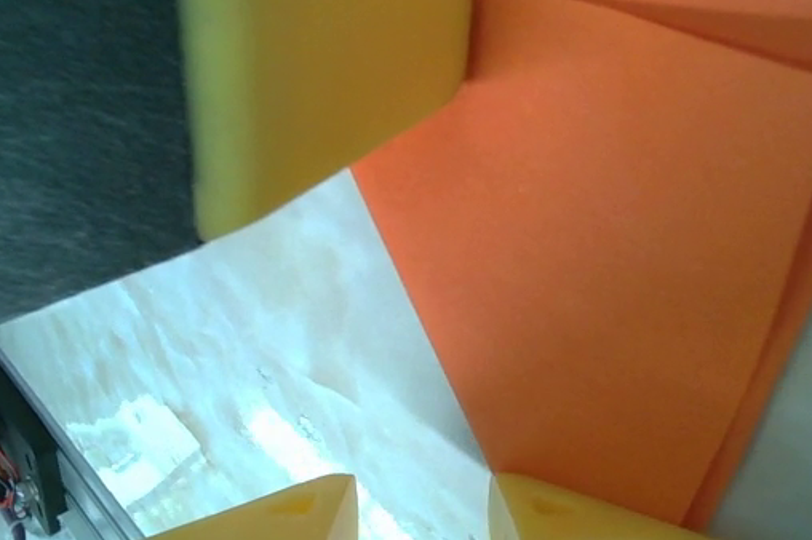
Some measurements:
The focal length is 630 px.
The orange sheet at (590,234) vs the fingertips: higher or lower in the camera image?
higher
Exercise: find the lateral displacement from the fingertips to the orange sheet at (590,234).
0.019 m right
